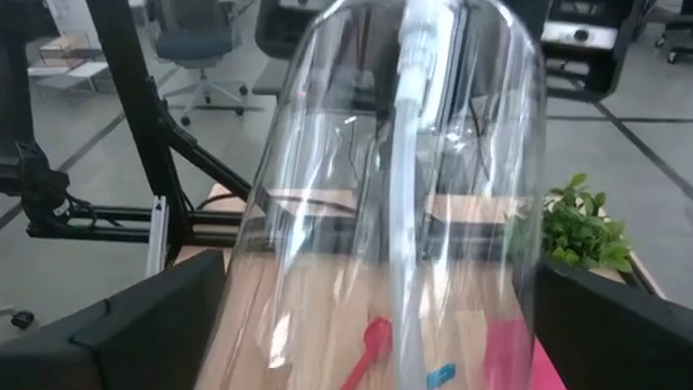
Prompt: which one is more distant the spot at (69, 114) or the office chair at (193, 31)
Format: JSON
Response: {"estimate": "spot at (69, 114)"}

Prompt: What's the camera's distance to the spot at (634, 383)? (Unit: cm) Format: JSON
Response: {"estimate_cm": 7.1}

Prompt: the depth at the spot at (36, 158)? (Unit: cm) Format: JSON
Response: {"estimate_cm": 61.8}

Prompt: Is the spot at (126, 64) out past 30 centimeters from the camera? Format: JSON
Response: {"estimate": true}

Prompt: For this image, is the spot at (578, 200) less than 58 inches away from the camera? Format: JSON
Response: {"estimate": true}

